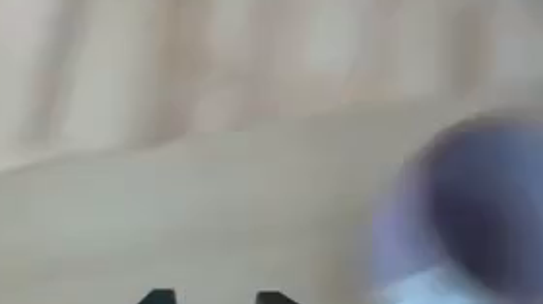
The spot at pixel [518, 41] sits fifty-one centimetres from the camera.
Measured from the camera, the spot at pixel [189, 182] is thirty-six centimetres away.
From the spot at pixel [518, 41] to the spot at pixel [415, 266] it is twenty-nine centimetres.
The spot at pixel [326, 179] lies at a distance from the spot at pixel [189, 182] of about eight centimetres.
Looking through the camera, the spot at pixel [280, 153] is about thirty-eight centimetres away.
